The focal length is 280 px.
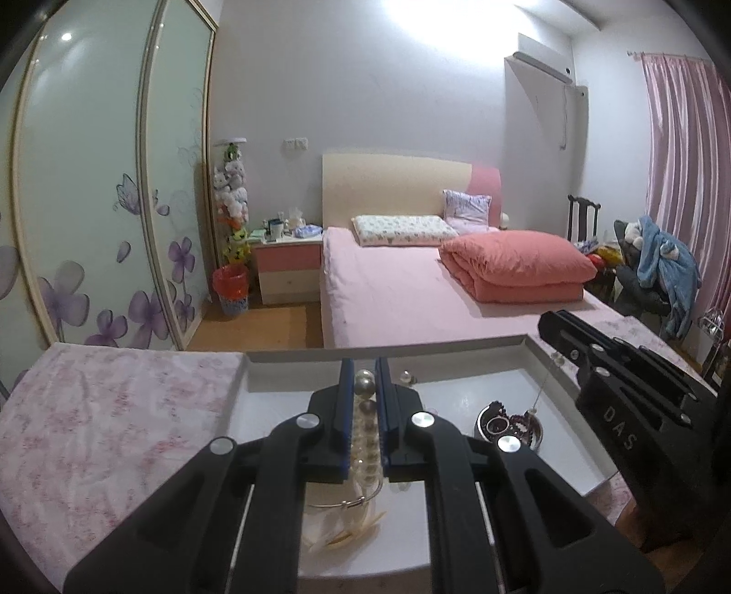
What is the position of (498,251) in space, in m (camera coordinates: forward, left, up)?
(1.070, -0.556, 0.197)

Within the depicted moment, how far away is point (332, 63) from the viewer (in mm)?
1519

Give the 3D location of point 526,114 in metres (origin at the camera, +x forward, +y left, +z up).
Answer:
(1.846, -1.477, 1.685)

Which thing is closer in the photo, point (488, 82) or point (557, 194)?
point (488, 82)

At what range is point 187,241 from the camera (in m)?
1.497

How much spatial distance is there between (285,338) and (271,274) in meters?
0.488

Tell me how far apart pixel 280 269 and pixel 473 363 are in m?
1.678

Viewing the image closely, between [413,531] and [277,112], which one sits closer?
[413,531]

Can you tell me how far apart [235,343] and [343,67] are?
6.724 ft

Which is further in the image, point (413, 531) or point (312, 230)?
point (312, 230)

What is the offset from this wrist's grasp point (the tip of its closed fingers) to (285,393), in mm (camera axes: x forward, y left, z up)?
(125, 77, -58)

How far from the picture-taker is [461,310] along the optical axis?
1.050 meters

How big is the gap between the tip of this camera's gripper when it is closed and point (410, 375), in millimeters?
158

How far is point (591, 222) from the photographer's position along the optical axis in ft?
6.447

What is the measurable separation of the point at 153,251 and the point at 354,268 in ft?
3.442

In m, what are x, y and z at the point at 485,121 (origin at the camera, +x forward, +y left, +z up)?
(1.856, -1.013, 1.479)

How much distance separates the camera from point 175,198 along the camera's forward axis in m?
1.298

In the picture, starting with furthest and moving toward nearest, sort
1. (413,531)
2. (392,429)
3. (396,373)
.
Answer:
(396,373)
(413,531)
(392,429)

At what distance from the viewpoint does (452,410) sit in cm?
24.2

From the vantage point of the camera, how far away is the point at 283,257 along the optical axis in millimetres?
1768

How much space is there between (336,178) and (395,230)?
1.994ft

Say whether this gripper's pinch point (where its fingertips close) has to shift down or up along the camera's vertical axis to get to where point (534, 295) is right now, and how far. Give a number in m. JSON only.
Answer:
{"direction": "up", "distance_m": 0.048}

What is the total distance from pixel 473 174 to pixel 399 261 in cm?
116.7

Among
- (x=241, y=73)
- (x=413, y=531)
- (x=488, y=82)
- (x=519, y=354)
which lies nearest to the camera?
(x=413, y=531)

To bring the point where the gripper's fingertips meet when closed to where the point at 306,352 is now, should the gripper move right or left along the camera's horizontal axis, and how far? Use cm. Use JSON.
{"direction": "left", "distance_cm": 5.7}

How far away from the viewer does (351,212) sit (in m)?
1.971

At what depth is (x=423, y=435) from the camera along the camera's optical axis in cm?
7.3
